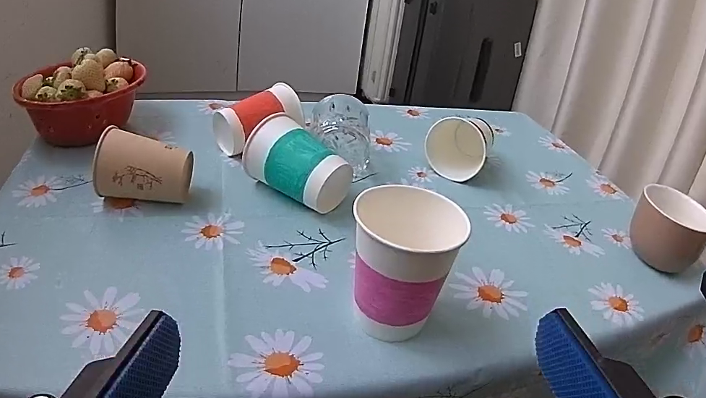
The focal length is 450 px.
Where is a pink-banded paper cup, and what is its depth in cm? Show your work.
Location: (412, 234)
Edges: (411, 186), (413, 335)
Size in pixels = sqrt((413 - 411)^2 + (335 - 186)^2) = 149 px
True size: about 10.3 cm
Depth = focal length * true size / size in pixels = 450 * 10.3 / 149 = 31.1 cm
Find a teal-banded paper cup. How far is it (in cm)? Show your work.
Location: (284, 155)
Edges: (281, 191), (315, 138)
Size in pixels = sqrt((315 - 281)^2 + (191 - 138)^2) = 63 px
True size: about 5.9 cm
Depth = focal length * true size / size in pixels = 450 * 5.9 / 63 = 42.1 cm
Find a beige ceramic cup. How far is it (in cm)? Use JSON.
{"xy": [673, 227], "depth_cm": 37.4}
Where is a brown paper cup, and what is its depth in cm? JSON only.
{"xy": [131, 166], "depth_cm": 36.5}
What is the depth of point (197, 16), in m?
1.53
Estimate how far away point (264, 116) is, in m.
0.49
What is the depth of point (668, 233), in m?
0.38
